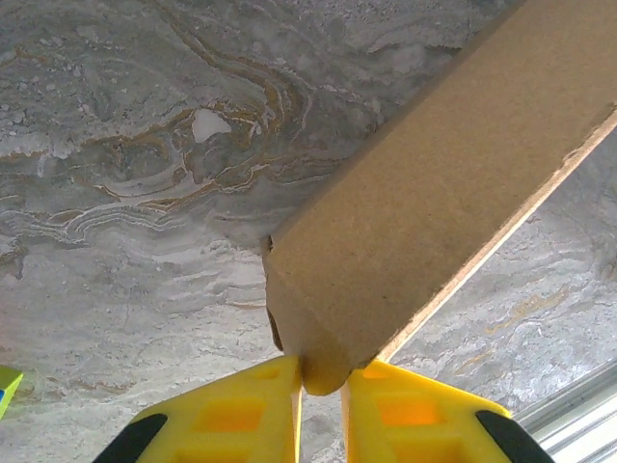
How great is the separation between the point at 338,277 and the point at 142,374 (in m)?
0.201

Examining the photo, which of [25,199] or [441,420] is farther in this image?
[25,199]

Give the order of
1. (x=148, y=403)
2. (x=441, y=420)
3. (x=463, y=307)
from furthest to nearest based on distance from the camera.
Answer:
(x=463, y=307) > (x=148, y=403) > (x=441, y=420)

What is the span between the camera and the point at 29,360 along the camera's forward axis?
215 millimetres

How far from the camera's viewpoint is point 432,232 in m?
0.083

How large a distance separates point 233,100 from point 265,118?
21 mm

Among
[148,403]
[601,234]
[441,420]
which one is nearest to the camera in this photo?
[441,420]

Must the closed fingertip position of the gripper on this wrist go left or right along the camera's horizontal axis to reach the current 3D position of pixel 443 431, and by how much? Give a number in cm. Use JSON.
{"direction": "right", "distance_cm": 1.9}

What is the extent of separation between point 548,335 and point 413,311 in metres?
0.288

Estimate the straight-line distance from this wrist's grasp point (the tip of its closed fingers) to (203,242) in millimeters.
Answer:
154

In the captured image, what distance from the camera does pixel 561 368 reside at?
309mm

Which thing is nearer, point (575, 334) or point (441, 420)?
point (441, 420)

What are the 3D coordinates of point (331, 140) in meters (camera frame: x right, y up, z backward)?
(0.011, 0.058, -0.238)

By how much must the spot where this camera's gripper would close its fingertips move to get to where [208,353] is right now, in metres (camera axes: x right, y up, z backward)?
(-0.068, -0.042, -0.146)

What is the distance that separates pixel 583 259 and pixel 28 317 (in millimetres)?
387

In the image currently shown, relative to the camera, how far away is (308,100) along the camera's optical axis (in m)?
0.231

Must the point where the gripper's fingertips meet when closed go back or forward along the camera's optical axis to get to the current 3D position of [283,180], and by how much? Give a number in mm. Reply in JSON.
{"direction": "forward", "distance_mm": 142}

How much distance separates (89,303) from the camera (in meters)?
0.219

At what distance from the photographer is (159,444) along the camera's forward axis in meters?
0.056

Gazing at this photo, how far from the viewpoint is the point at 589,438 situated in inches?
12.93

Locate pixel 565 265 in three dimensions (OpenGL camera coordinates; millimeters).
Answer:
(198, -26, -295)

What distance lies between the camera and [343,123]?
0.781ft

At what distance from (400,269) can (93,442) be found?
24.6cm

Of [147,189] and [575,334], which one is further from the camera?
[575,334]

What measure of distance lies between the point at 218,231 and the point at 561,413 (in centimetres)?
32.2

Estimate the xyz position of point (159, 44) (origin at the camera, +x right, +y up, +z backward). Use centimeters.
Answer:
(-8.5, 10.4, -20.8)

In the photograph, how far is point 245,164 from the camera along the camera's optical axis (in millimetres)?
228
